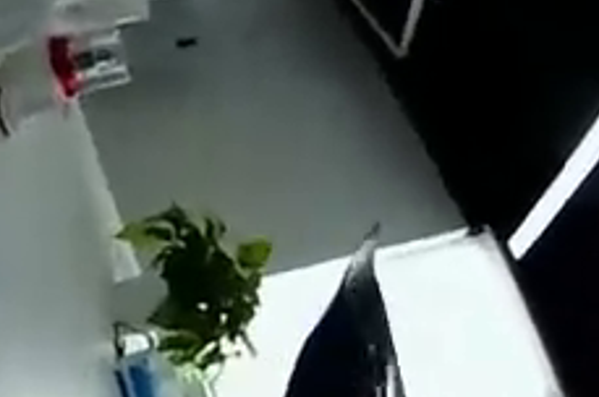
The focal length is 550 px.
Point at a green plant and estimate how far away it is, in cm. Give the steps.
Pixel: (205, 317)
Edges: (185, 211), (234, 351)
Apparent span = √((234 − 185)² + (351 − 211)²) = 148 px
True span ≈ 34.9 cm
Distance = focal length × true span ÷ apparent span = 550 × 34.9 ÷ 148 = 129.7 cm
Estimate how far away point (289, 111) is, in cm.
322.9
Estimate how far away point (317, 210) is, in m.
2.999
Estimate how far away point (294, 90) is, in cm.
329.4
